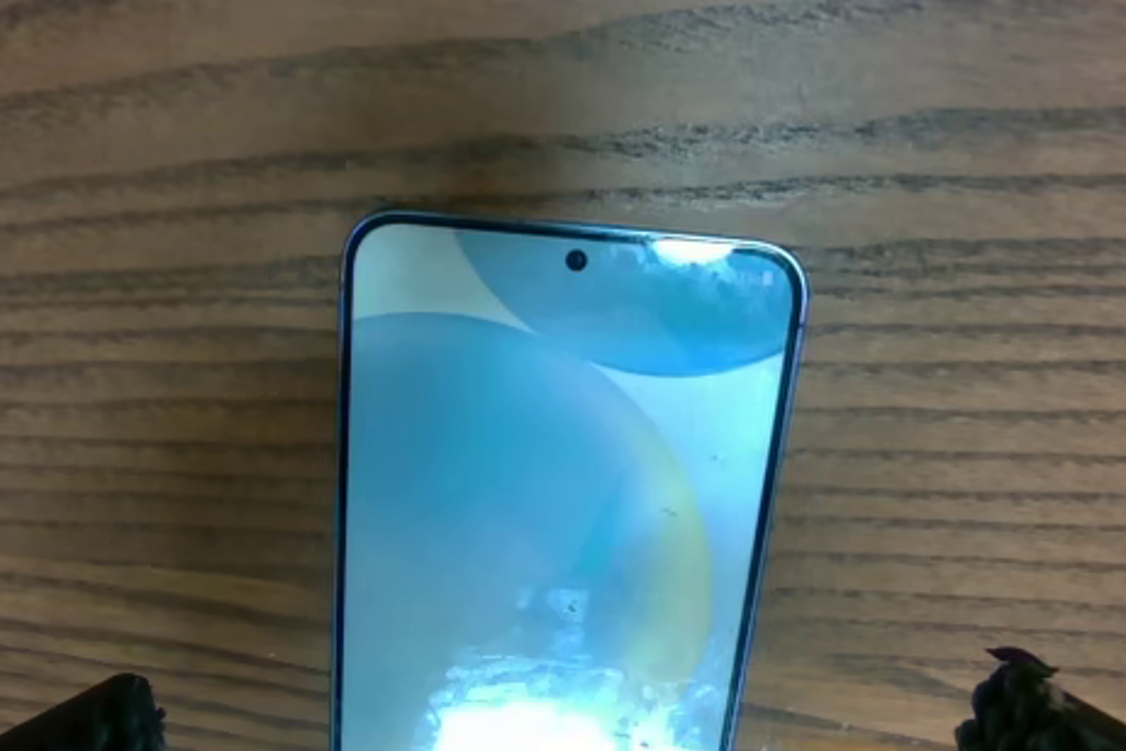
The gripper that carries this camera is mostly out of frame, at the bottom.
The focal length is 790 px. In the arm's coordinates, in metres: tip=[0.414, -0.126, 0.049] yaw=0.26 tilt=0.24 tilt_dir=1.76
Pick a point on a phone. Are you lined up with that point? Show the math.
Phone: at (571, 354)
Going straight down, the gripper lands at: (533, 569)
Gap right in the picture ≈ 0.006 m
Gap up in the picture ≈ 0.039 m
Picture right, in the arm's axes = (cos(yaw), sin(yaw)) = (cos(0.26), sin(0.26)) = (0.966, 0.257)
Picture up, in the arm's axes = (-sin(yaw), cos(yaw)) = (-0.257, 0.966)
Move = gap right × picture right + gap up × picture up = 0.006 × (0.966, 0.257) + 0.039 × (-0.257, 0.966) = (-0.004, 0.039) m
New position = tip + move = (0.414, -0.126) + (-0.004, 0.039) = (0.410, -0.087) m
Distance to move = √((-0.004)² + 0.039²) = 0.039 m
Lined up (within 0.02 m)? 0.039 ≥ 0.02, so no
